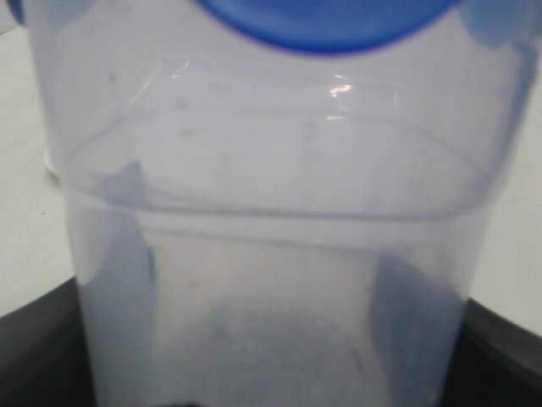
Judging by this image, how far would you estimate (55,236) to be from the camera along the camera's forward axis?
0.767 ft

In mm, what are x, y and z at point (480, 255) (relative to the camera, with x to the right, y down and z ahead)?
(111, 37, 221)

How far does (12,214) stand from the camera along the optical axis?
0.247 metres

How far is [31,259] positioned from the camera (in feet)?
0.727

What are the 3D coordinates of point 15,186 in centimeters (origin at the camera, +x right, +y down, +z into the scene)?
(-16.1, 0.1, 26.7)

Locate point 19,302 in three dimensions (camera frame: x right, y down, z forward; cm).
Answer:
(-11.9, 5.6, 20.1)

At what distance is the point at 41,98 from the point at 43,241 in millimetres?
164

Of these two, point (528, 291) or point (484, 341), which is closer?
point (484, 341)

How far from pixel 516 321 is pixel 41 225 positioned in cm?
25.0

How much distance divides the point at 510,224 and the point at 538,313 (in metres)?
0.059

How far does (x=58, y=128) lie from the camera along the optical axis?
30.4cm

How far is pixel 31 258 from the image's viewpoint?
0.729 ft

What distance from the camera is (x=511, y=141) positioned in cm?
30.3

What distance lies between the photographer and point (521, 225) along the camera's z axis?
237 mm

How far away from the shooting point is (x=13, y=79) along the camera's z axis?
38.1 centimetres

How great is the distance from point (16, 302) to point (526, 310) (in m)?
0.239

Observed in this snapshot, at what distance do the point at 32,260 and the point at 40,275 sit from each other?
0.49 inches

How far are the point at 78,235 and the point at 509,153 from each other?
28.4 centimetres

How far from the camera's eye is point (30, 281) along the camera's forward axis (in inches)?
8.27
